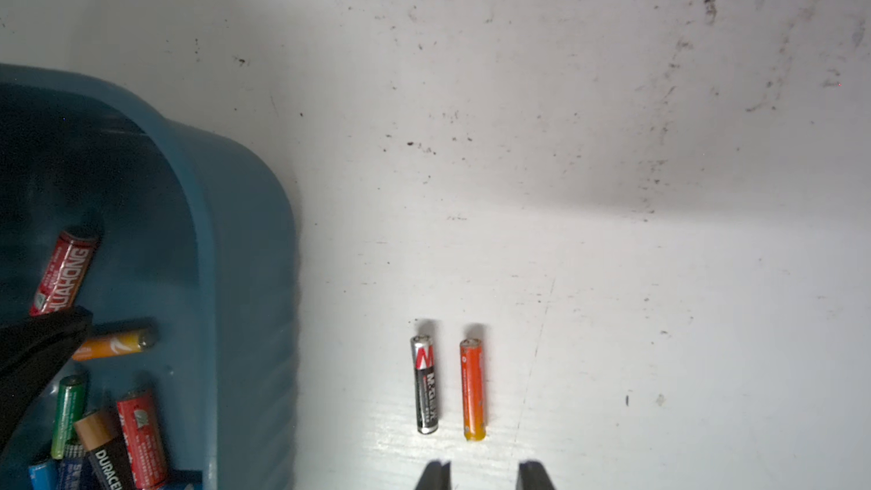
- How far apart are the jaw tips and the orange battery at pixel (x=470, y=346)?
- My estimate: 80 millimeters.
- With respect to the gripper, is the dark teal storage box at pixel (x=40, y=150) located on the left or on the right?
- Going by the photo, left.
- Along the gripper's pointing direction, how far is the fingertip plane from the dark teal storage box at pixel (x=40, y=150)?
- 127 millimeters along the approach axis.
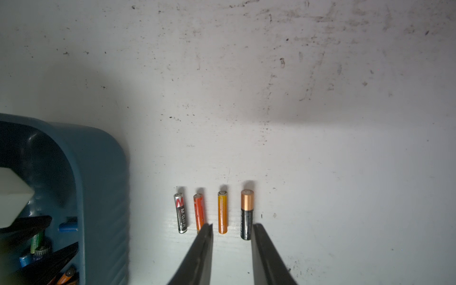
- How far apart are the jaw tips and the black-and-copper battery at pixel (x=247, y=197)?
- My estimate: 74 millimeters.
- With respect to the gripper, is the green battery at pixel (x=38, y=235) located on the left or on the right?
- Going by the photo, left.
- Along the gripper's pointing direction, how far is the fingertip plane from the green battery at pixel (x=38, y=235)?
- 71 millimeters along the approach axis.
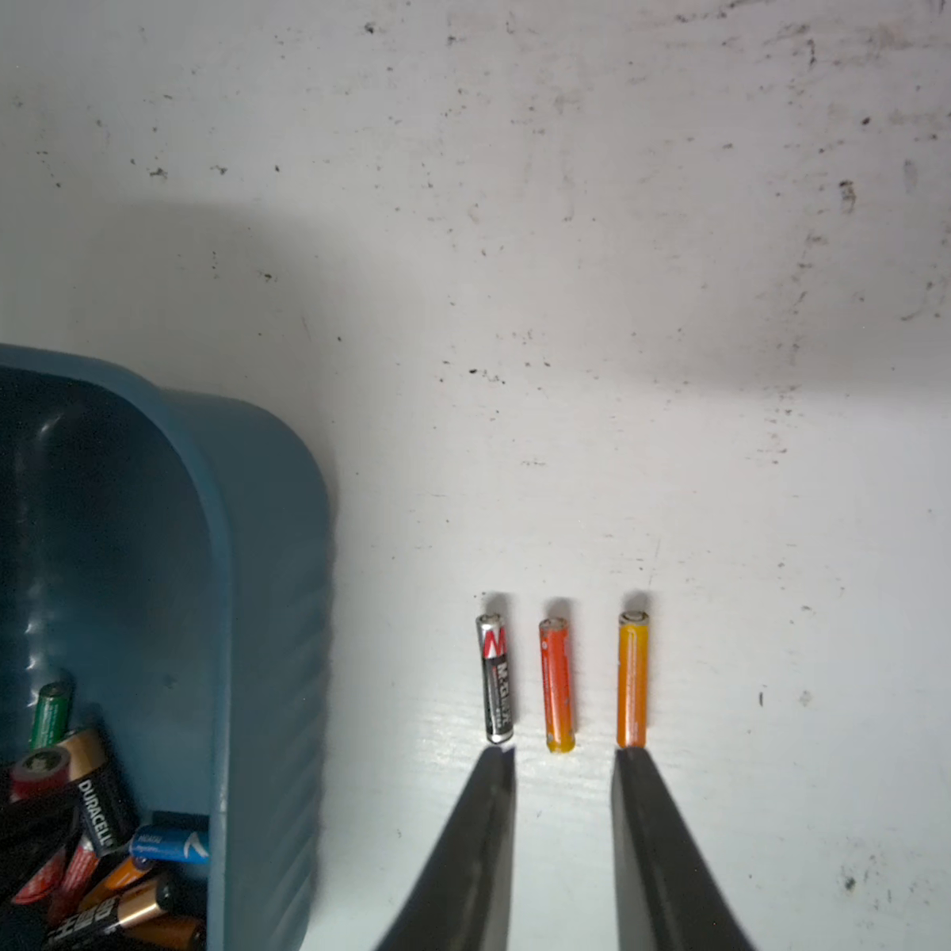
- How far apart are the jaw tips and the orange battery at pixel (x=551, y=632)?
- My estimate: 87 millimeters.
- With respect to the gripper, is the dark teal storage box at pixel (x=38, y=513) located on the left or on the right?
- Going by the photo, left.
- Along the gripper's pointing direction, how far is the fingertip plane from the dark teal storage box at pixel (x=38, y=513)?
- 128 millimeters along the approach axis.
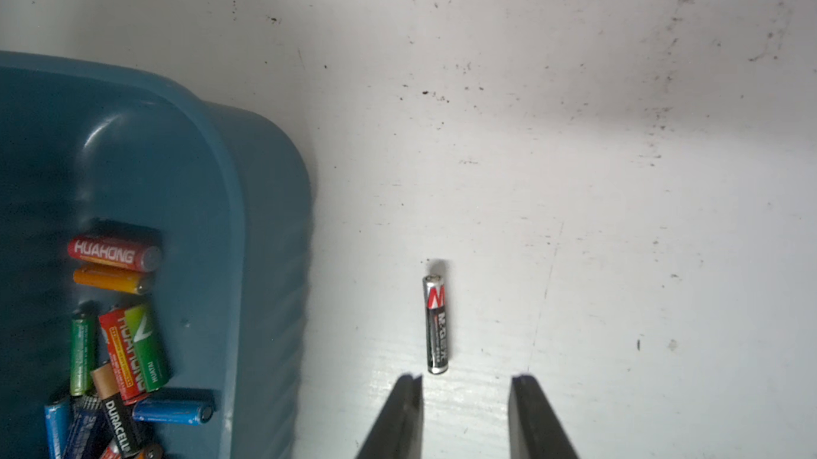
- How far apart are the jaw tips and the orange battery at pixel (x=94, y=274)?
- My estimate: 231 millimeters.
